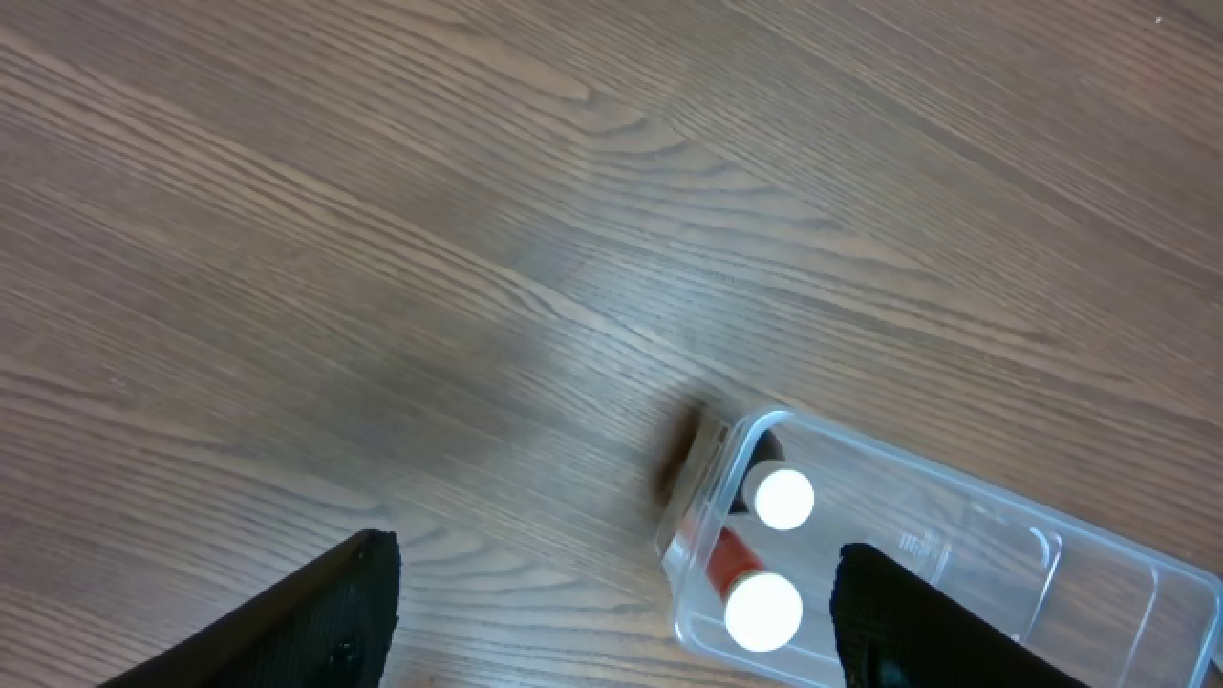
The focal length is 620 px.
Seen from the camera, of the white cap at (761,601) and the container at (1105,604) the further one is the container.
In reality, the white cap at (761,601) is 3cm wide.
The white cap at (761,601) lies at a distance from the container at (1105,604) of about 37cm.
